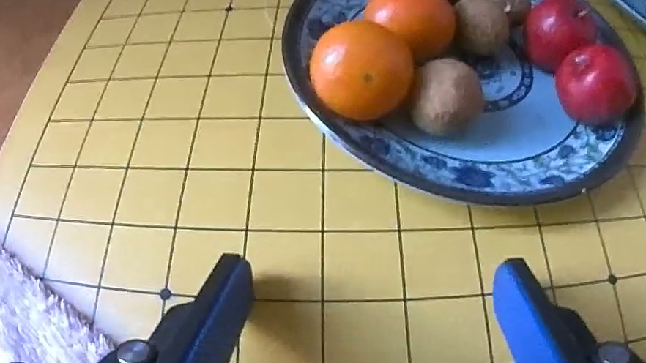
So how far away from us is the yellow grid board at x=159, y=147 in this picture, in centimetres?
15.0cm

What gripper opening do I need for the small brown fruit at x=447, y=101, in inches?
0.9in

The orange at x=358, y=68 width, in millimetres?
33mm

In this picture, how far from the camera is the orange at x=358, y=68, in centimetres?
13.4cm

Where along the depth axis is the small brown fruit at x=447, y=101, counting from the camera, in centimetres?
13.9cm

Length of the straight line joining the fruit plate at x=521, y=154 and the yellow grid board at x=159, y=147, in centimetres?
13.0cm

